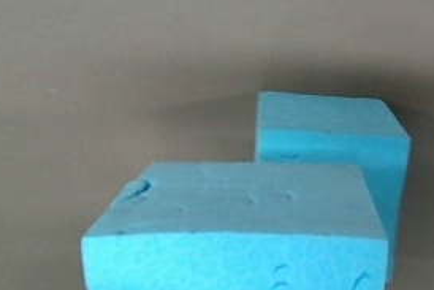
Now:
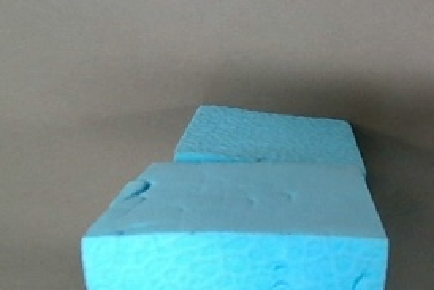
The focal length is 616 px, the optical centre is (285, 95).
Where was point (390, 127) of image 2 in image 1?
[416, 103]
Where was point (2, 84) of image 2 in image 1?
[90, 82]
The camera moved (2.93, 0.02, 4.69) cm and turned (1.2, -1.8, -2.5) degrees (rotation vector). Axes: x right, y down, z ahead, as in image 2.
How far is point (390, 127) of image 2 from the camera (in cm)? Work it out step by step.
In image 1: (416, 103)
Lens distortion: small
Without the rotation = (416, 103) rotated by (-1.2, 1.8, 2.5) degrees = (436, 122)
Parallax in x = 436 - 390 = 46 px
Pixels from centre = 436 - 285 = 151 px
Depth = (focal length * move right - pixels from centre * move ahead) / parallax = (616 * 2.93 - 151 * 4.69) / 46 = (1804.88 - 708.19) / 46 = 1096.69 / 46 = 23.8 cm
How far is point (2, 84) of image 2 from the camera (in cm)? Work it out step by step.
In image 1: (90, 82)
Lens distortion: small
Without the rotation = (90, 82) rotated by (-1.2, 1.8, 2.5) degrees = (112, 87)
Parallax in x = 112 - 2 = 110 px
Pixels from centre = 112 - 285 = -173 px
Depth = (focal length * move right - pixels from centre * move ahead) / parallax = (616 * 2.93 - (-173) * 4.69) / 110 = (1804.88 - (-811.37)) / 110 = 2616.25 / 110 = 23.8 cm
